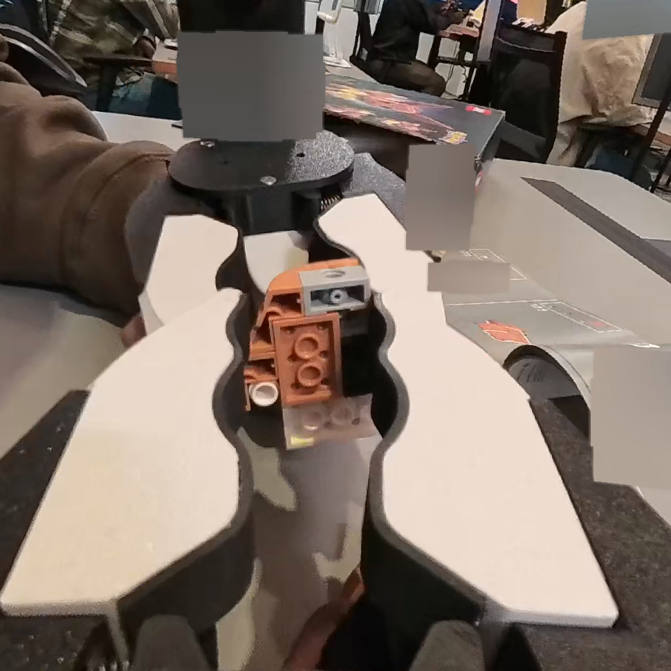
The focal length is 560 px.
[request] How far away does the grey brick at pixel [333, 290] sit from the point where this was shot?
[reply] 13 cm.
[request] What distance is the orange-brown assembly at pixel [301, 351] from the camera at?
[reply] 13 cm.
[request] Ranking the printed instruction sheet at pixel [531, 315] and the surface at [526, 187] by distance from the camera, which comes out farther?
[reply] The surface at [526, 187].
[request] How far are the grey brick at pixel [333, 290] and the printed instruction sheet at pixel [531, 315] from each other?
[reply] 29 cm.
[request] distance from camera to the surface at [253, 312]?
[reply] 22 cm.
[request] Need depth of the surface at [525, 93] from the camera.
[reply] 228 cm.
